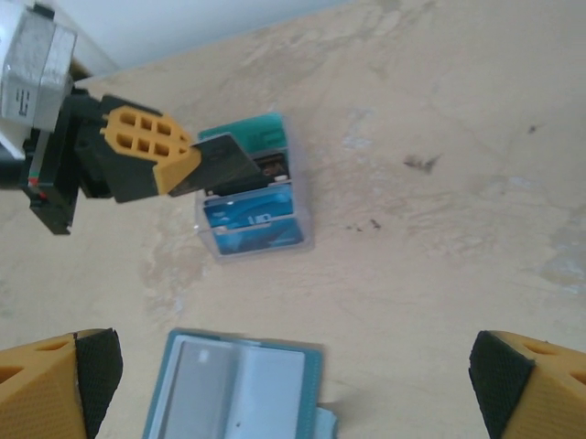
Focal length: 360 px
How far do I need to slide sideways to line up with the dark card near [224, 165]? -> 5.4 centimetres to the left
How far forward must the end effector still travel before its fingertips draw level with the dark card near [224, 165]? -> Around 19.5 centimetres
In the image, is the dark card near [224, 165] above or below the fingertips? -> Above
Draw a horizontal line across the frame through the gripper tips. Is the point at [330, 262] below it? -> No
